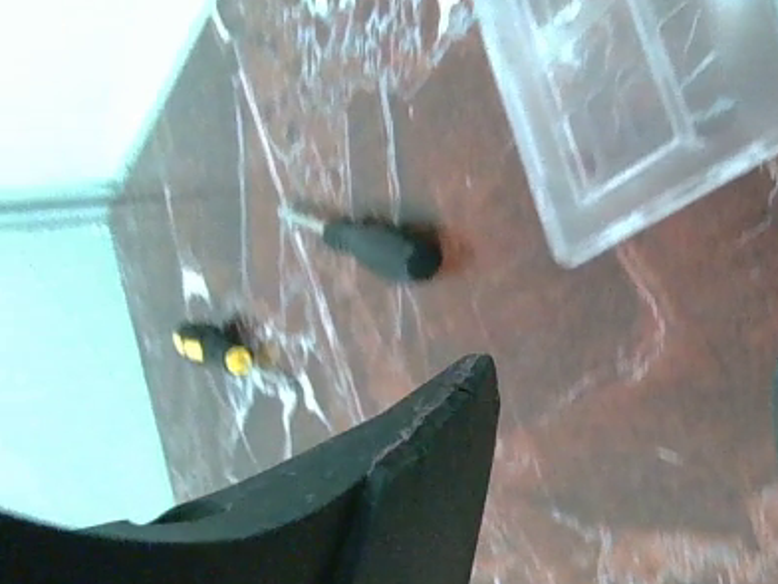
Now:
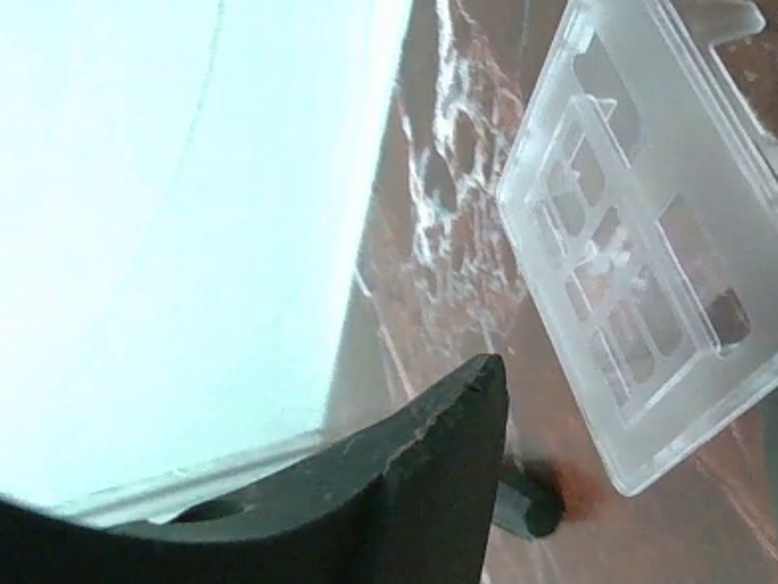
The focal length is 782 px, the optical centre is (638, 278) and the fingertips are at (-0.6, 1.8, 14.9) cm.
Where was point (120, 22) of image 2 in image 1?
out of view
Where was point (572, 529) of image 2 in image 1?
[446, 279]
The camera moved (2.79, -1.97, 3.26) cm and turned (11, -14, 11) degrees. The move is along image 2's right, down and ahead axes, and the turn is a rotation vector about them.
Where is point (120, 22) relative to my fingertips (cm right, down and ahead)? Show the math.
Match in image 1: out of view, so can't triangulate
Depth: about 28.6 cm
Right of the camera: about -19.3 cm
Down from the camera: about -9.5 cm
Offset = (right, down, depth) - fingertips = (-19.3, -9.5, 28.6) - (-0.6, 1.8, 14.9) = (-18.7, -11.3, 13.7) cm
Is that point where the fingertips would close? no
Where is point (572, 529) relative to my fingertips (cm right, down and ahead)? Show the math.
Match in image 1: (446, 279)
Lens distortion: small
Without the rotation = (446, 279) rotated by (-11, 14, -11) degrees = (656, 447)
Shift in x = 656 - 572 = 84 px
Pixels from centre = 656 - 638 = 18 px
Depth = (focal length * move right - pixels from centre * move ahead) / shift = (782 * 2.79 - 18 * 3.26) / 84 = (2181.78 - 58.68) / 84 = 2123.1 / 84 = 25.3 cm
Right of the camera = (x - centre x) * depth / focal length = (572 - 638) * 25.3 / 782 = -2.1 cm
Down from the camera = (y - centre y) * depth / focal length = (529 - 278) * 25.3 / 782 = 8.1 cm
Offset = (right, down, depth) - fingertips = (-2.1, 8.1, 25.3) - (-0.6, 1.8, 14.9) = (-1.5, 6.3, 10.4) cm
Is that point where the fingertips would close? no
